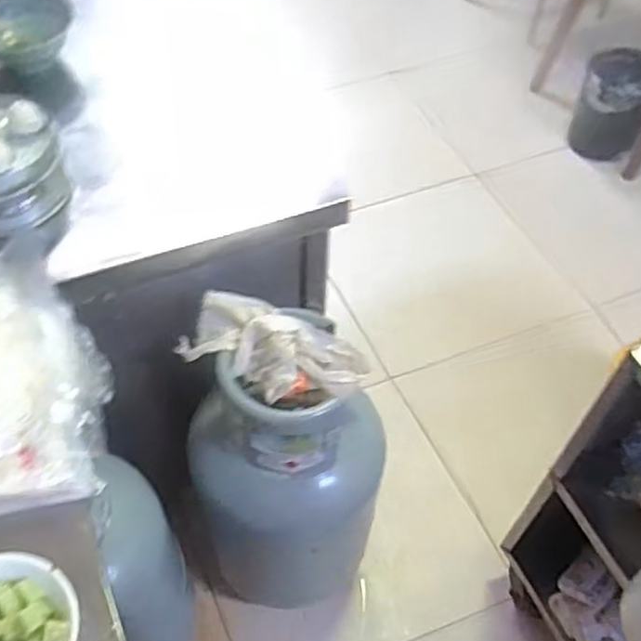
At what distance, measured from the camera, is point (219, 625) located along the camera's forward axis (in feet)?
4.28

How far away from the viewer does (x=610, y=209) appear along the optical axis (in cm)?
218.7

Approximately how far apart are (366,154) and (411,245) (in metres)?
0.30

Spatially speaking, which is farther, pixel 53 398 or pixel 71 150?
pixel 71 150

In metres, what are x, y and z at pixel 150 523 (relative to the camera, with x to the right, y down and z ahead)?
(-0.253, 0.301, 0.976)

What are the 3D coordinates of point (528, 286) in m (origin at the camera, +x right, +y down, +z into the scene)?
(0.460, -0.067, 1.599)

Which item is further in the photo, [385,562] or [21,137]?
[385,562]

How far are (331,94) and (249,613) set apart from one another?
1.25 metres

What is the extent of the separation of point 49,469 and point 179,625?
0.50m

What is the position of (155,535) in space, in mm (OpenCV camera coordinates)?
(-247, 321, 980)

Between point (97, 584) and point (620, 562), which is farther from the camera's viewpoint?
point (620, 562)

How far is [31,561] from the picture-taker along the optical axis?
1.988 ft

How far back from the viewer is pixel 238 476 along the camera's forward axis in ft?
3.35

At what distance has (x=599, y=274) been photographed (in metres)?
2.21

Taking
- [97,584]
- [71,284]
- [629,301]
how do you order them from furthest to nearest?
[629,301], [71,284], [97,584]

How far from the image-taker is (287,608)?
4.279ft

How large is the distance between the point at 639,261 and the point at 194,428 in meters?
1.60

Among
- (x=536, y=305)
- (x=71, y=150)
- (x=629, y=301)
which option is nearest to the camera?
(x=71, y=150)

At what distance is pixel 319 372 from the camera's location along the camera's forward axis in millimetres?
952

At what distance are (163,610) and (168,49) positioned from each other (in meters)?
1.18

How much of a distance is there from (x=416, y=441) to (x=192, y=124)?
35.33 inches

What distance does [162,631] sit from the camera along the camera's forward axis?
97.2 centimetres

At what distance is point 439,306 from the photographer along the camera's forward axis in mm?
1706
